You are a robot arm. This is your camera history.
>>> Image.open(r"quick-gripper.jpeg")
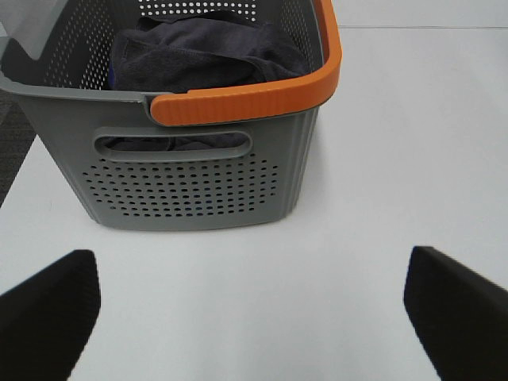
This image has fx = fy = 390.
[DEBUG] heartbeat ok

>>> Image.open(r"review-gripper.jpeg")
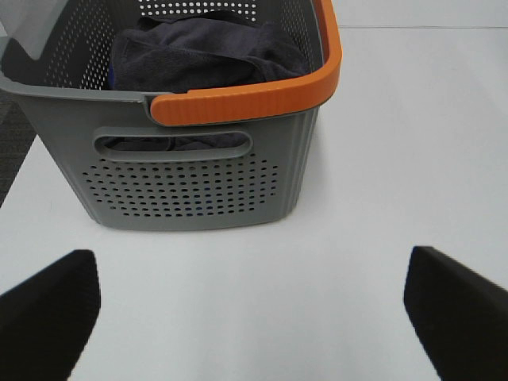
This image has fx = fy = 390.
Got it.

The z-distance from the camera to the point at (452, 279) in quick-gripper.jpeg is 9.8 cm.
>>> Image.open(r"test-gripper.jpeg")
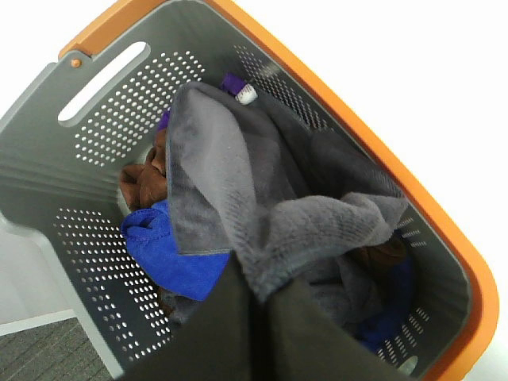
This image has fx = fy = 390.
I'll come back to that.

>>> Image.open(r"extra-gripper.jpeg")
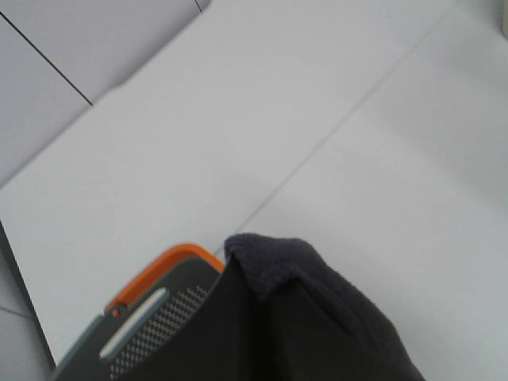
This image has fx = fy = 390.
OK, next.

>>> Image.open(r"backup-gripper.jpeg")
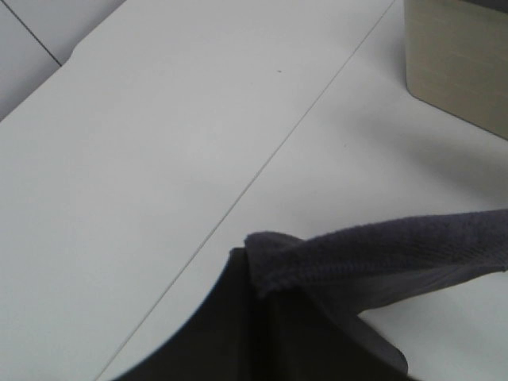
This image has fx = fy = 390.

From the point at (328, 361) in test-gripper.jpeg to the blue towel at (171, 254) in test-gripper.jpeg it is 35.7 cm.
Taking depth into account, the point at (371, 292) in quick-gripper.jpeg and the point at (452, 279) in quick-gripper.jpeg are 29.2 cm apart.
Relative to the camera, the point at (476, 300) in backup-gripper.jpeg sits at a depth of 41.7 cm.
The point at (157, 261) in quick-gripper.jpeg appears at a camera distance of 39.0 cm.
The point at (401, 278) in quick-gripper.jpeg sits 37.9 cm from the camera.
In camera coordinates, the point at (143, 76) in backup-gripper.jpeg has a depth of 76.6 cm.
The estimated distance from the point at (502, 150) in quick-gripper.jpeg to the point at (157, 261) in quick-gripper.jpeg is 43.3 cm.
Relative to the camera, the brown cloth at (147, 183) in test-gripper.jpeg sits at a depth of 42.6 cm.
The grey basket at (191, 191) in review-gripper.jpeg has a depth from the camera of 35.1 cm.
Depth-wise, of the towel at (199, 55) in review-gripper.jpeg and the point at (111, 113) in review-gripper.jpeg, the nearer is the point at (111, 113) in review-gripper.jpeg.
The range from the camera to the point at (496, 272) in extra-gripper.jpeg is 51.3 cm.
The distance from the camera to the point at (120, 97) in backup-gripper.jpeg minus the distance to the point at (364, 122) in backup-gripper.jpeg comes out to 18.2 cm.
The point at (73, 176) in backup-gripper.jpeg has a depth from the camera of 67.8 cm.
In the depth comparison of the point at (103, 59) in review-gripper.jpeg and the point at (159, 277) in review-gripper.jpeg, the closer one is the point at (159, 277) in review-gripper.jpeg.
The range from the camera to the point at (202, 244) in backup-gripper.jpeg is 54.3 cm.
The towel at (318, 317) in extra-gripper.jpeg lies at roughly 7.9 cm from the camera.
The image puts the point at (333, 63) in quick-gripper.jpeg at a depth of 28.4 cm.
